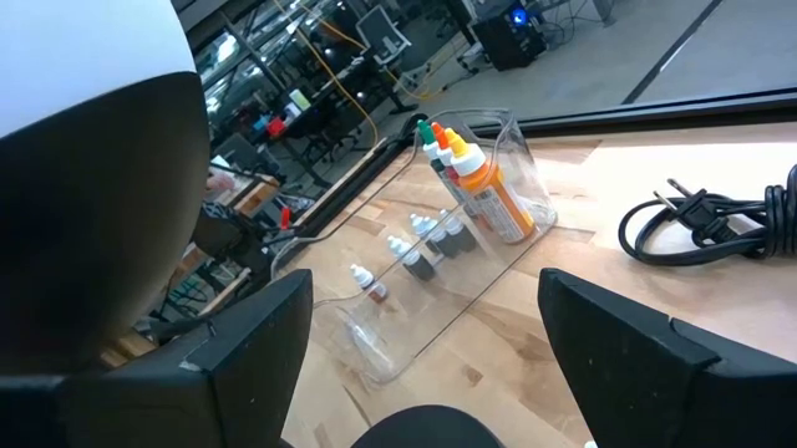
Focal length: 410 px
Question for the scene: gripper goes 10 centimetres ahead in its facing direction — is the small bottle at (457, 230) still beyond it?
yes
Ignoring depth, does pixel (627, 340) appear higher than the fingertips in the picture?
No.
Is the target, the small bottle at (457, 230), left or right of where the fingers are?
In the photo, the small bottle at (457, 230) is found to the right of the gripper.
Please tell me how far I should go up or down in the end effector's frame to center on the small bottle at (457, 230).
The up/down offset of the small bottle at (457, 230) from the tool axis, in the end effector's frame, is 8.7 centimetres down.
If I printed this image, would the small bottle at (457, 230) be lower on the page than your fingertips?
No.
